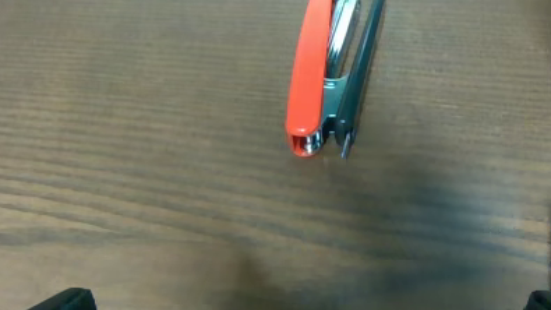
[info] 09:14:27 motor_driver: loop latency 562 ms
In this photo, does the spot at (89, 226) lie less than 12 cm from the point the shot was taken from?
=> no
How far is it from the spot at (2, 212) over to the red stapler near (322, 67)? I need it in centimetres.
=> about 16.7 cm
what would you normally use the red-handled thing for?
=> fastening sheets of paper together
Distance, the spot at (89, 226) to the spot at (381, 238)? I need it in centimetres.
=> about 13.1 cm
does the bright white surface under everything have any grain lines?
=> the surface is actually brown, not white, and yes, it has grain lines running across it.
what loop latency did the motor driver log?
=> 562 ms
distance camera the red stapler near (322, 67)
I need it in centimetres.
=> about 20.6 cm
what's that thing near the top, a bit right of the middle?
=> it's a stapler with a red top.
